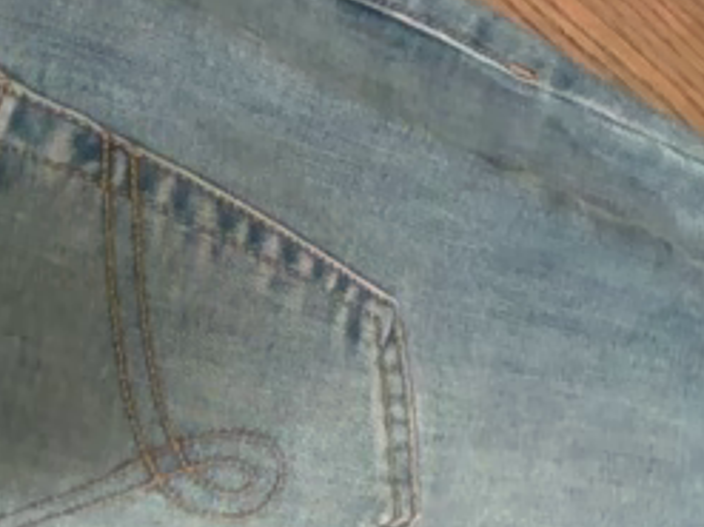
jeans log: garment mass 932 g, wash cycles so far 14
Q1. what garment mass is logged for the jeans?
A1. The logged garment mass is 932 g.

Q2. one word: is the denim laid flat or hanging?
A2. Flat

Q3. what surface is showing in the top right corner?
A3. It looks like a brown wood-grain surface.

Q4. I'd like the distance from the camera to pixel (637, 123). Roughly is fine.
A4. around 0.29 metres

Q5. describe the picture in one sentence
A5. A slightly blurry close-up of faded blue jeans, showing a pocket with looped decorative stitching and a bit of wood grain in the corner.

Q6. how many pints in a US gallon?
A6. 8 pints

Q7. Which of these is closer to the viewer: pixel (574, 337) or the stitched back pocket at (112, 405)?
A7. the stitched back pocket at (112, 405)

